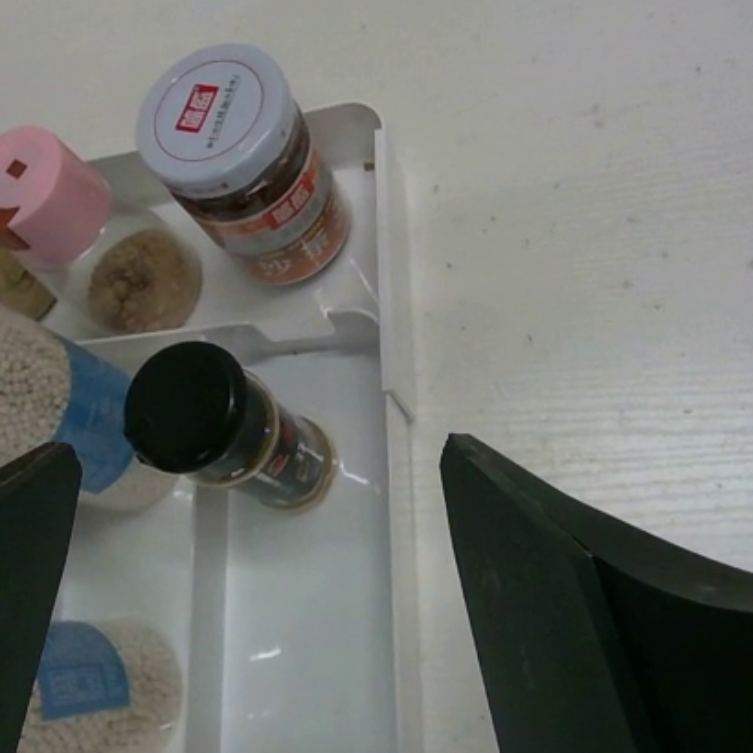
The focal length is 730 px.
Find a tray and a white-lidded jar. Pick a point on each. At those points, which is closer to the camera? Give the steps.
Tray: pixel (289, 612), depth ≈ 29.0 cm
White-lidded jar: pixel (224, 134), depth ≈ 26.0 cm
Compare the depths: 26.0 < 29.0
Closer to the camera: white-lidded jar
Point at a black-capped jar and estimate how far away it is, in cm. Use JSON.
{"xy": [202, 419], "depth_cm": 21.1}
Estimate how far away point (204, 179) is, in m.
0.258
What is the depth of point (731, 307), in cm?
27.5
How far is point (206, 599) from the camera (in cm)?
29.8
